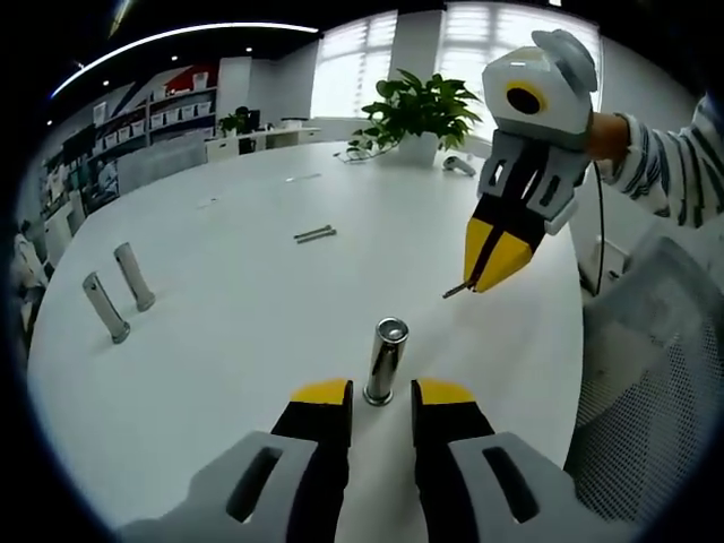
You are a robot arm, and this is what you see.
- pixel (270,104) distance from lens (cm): 368.7
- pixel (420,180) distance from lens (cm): 57.5
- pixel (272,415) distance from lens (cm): 11.2
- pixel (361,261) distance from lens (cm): 24.5
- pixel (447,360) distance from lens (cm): 15.8
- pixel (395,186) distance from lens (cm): 49.3
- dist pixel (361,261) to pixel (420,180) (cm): 42.2
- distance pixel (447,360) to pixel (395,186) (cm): 42.1
